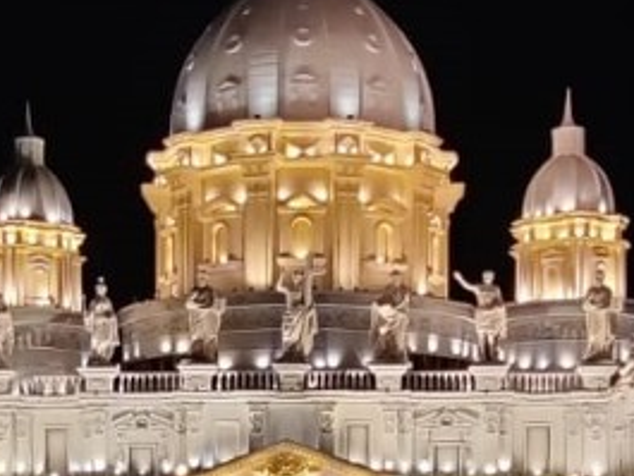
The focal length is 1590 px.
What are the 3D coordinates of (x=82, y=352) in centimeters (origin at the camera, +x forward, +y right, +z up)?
(5312, -787, -384)

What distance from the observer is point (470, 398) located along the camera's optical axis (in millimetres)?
47194

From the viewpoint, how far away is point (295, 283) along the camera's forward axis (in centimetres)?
5018

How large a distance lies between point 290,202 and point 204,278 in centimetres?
386

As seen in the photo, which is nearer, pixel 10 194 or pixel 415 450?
pixel 415 450

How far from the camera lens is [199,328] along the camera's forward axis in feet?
154

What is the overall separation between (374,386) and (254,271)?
304 inches

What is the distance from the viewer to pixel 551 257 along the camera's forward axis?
53325 mm

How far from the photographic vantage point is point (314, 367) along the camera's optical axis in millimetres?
47593

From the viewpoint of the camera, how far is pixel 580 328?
5137 cm

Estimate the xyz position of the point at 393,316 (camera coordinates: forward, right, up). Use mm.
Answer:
(46809, 2245, -2318)

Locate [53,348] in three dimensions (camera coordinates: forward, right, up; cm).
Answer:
(5309, -883, -368)

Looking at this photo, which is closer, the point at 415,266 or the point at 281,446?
the point at 281,446

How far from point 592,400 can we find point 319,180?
11.9 m

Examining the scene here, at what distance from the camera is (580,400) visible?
47.4 m

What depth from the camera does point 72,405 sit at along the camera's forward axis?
157 feet

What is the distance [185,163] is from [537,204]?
1197cm

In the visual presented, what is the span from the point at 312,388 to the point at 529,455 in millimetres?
6961

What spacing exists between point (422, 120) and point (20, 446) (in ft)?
59.6

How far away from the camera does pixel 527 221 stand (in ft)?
177
